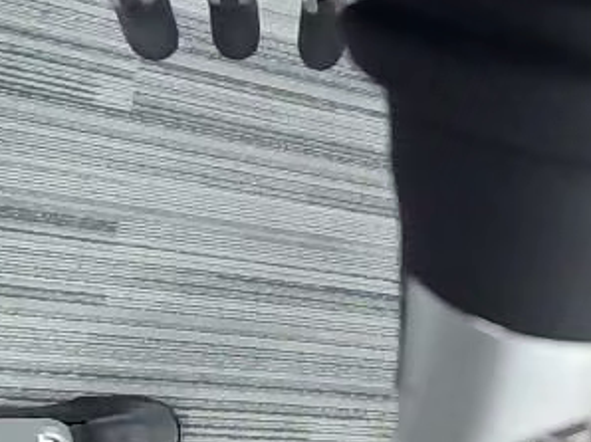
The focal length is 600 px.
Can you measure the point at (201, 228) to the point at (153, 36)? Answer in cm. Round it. Roughly 43 centimetres.
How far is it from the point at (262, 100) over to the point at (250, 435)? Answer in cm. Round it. 33 centimetres or so.
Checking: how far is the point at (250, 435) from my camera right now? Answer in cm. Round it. That's 59 centimetres.
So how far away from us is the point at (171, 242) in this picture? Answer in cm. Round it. Roughly 58 centimetres.
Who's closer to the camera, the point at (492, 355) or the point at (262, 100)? That's the point at (492, 355).
